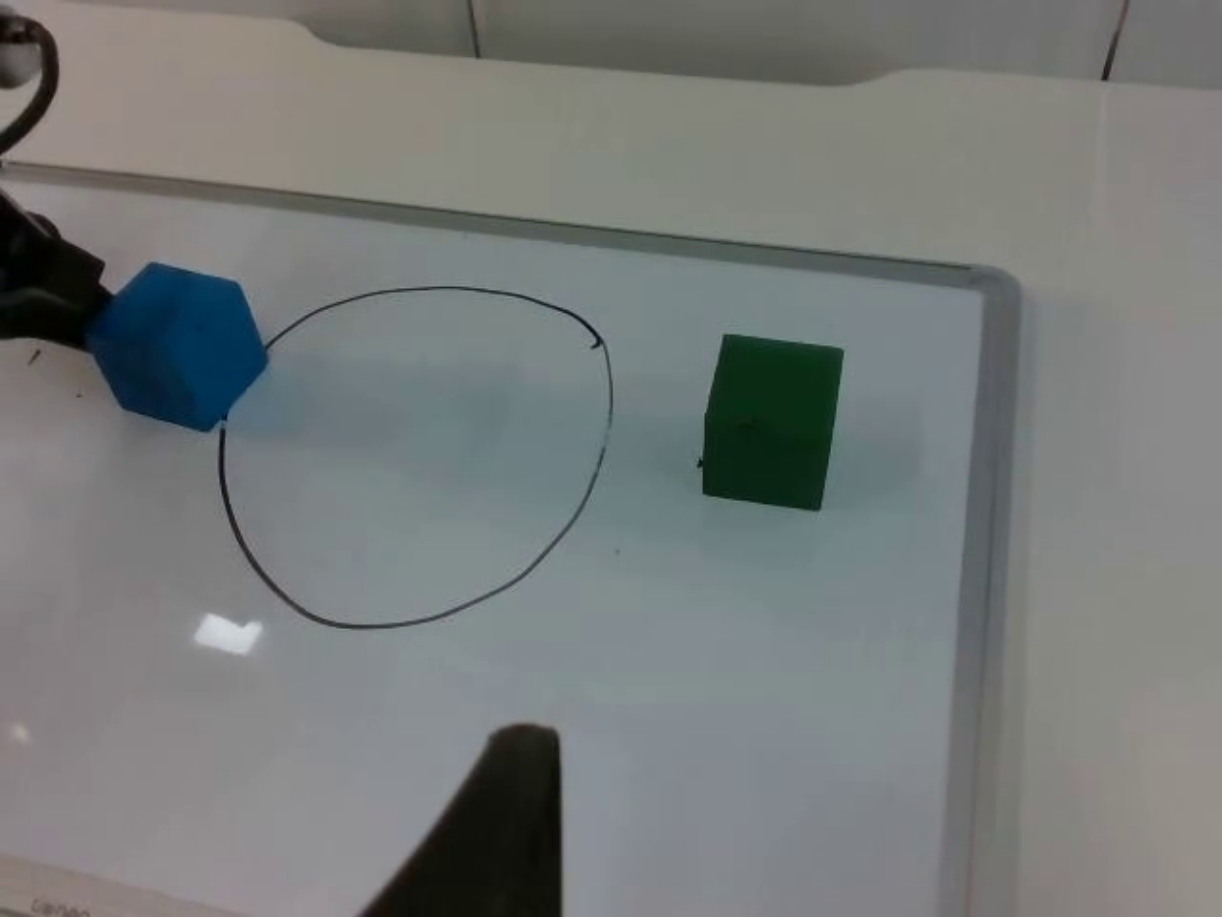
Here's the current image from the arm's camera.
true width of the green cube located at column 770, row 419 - 4.8 cm
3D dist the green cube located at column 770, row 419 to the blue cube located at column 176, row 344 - 24.9 cm
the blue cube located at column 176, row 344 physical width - 7.6 cm
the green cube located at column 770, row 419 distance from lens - 44.5 cm
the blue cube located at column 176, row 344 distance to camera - 48.9 cm
